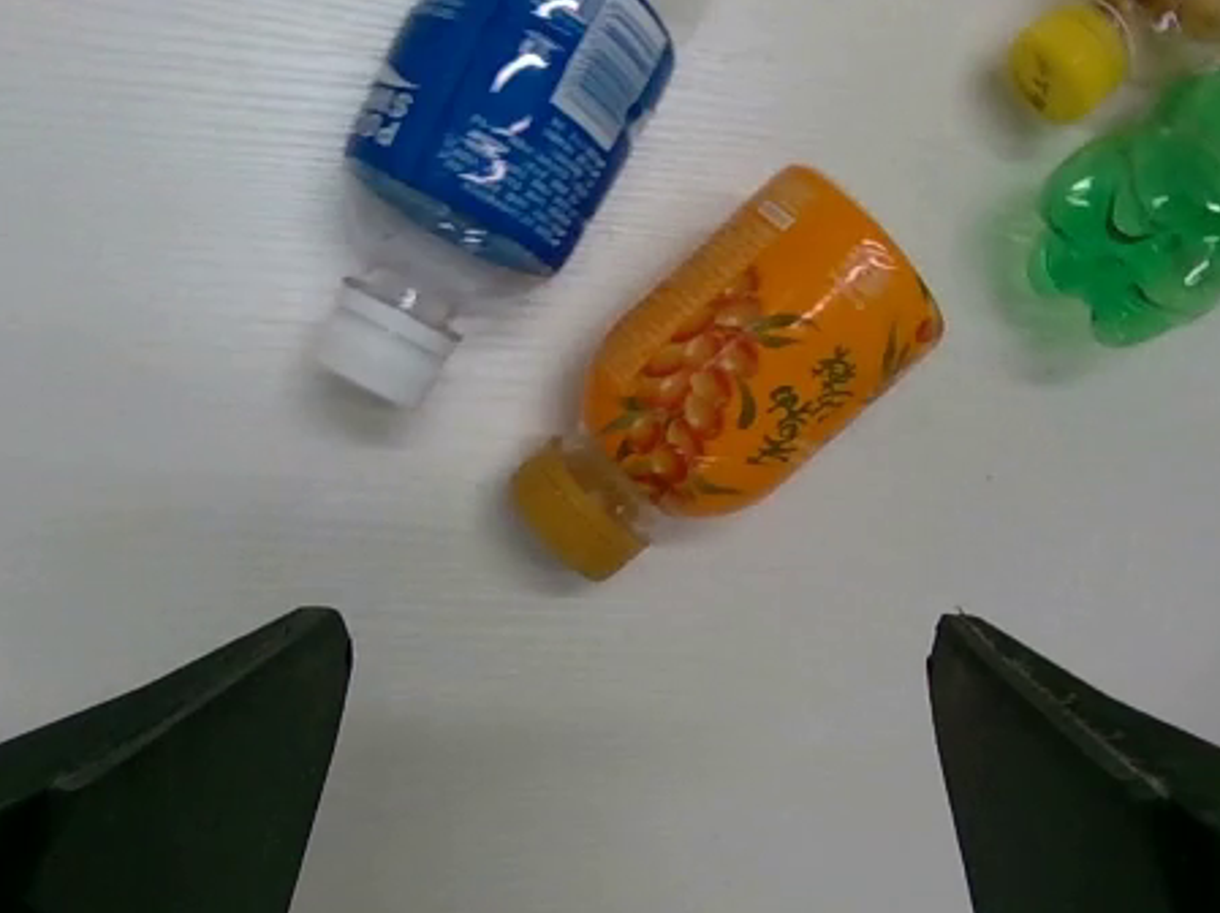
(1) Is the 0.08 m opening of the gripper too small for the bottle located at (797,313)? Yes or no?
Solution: no
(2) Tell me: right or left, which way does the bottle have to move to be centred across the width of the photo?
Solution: left
